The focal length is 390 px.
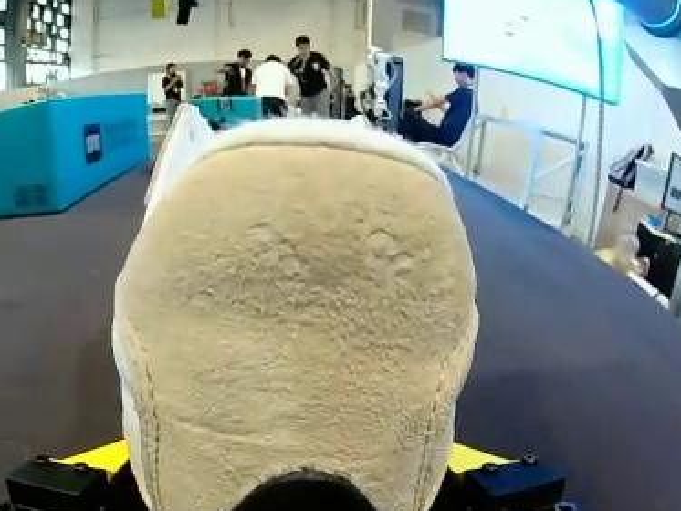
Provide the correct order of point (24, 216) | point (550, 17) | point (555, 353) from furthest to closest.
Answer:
point (550, 17)
point (24, 216)
point (555, 353)

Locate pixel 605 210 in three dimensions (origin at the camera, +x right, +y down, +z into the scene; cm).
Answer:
(214.2, -40.9, 256.5)

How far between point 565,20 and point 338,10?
5.054 metres

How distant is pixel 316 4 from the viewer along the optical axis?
17.629 feet

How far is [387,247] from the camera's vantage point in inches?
2.46

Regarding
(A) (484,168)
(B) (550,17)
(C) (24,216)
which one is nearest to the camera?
(C) (24,216)

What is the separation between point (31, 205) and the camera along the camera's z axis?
353 mm

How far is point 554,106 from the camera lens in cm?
291.3

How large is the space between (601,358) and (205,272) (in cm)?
25.8

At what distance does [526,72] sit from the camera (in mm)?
1677

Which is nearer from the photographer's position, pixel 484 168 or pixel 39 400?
pixel 39 400

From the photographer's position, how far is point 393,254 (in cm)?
6.3

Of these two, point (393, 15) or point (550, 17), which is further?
point (393, 15)

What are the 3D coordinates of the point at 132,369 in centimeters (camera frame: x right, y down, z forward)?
(-3.6, 1.9, 5.8)

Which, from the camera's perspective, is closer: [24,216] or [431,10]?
[24,216]

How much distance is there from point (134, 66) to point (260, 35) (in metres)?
2.110

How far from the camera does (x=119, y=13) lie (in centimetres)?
469.1

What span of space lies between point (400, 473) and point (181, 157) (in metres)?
0.109

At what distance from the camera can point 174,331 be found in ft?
0.191

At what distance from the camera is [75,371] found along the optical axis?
0.494 feet

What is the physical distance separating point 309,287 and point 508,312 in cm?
23.2

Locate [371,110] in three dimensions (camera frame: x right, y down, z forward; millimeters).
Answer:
(386, -1656, 4194)

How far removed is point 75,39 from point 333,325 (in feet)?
23.968
